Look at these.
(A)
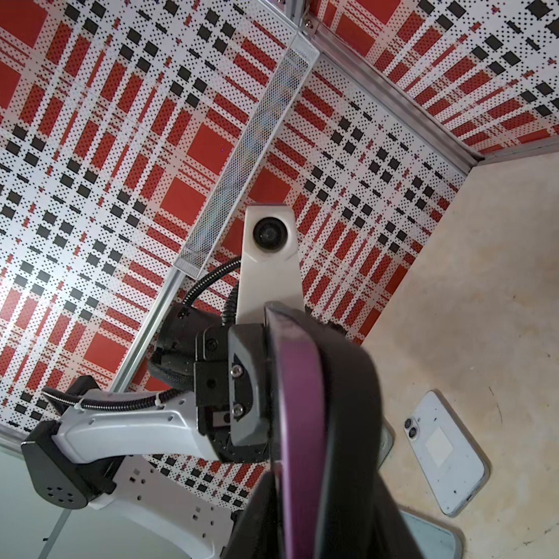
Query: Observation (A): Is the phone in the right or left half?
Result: right
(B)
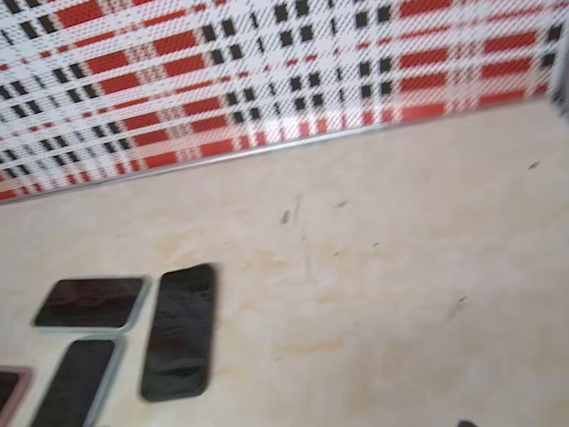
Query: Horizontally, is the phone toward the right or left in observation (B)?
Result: left
